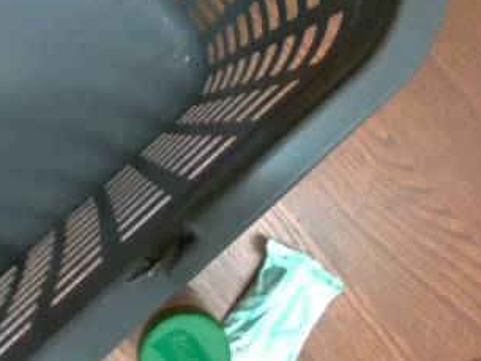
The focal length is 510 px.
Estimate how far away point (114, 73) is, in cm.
42.9
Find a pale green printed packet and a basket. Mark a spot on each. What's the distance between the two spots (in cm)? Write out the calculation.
Pale green printed packet: pixel (275, 316), depth ≈ 43.3 cm
Basket: pixel (57, 55), depth ≈ 42.0 cm
Difference across the image ≈ 28.2 cm
Depth difference = 43.3 - 42.0 = 1.3 cm
Total distance = sqrt(difference across the image^2 + depth difference^2) = sqrt(28.2^2 + 1.3^2) = 28.2 cm
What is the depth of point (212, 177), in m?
0.187
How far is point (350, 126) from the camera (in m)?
0.181
